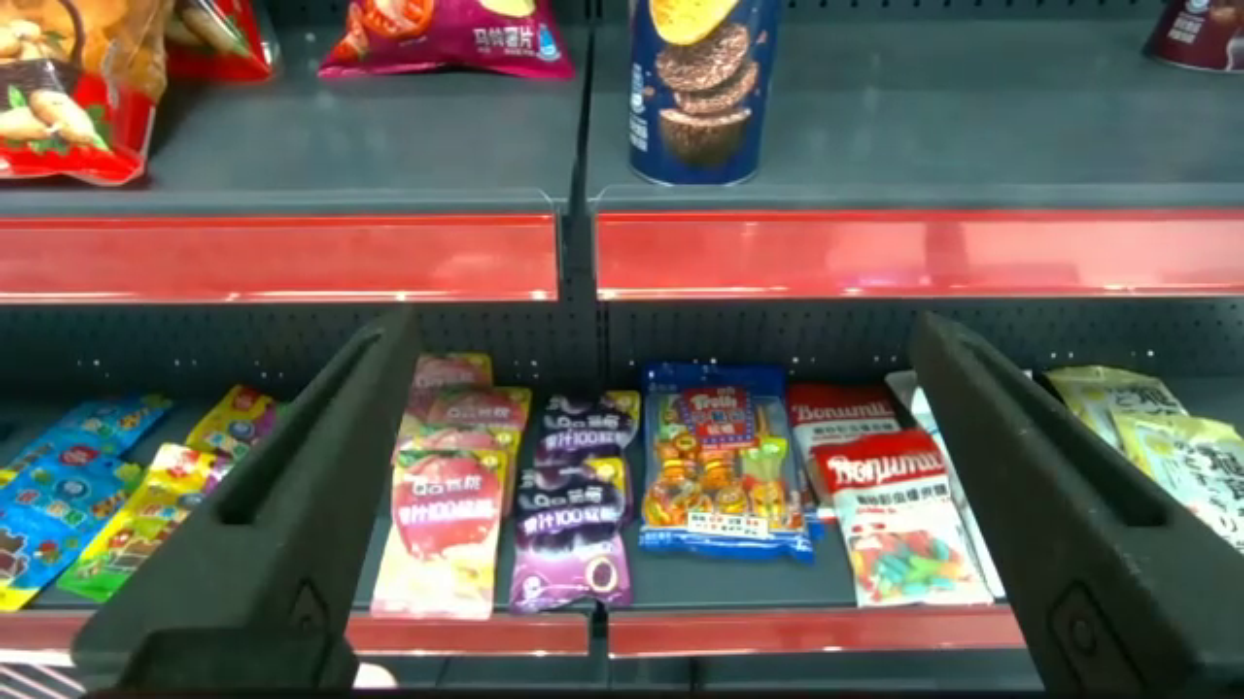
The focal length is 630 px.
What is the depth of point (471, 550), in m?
0.585
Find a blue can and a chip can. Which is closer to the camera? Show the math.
Blue can: pixel (702, 41), depth ≈ 25.1 cm
Chip can: pixel (1198, 32), depth ≈ 41.5 cm
Comparison: 25.1 < 41.5
Answer: blue can
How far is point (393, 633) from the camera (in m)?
0.563
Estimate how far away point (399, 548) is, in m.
0.591
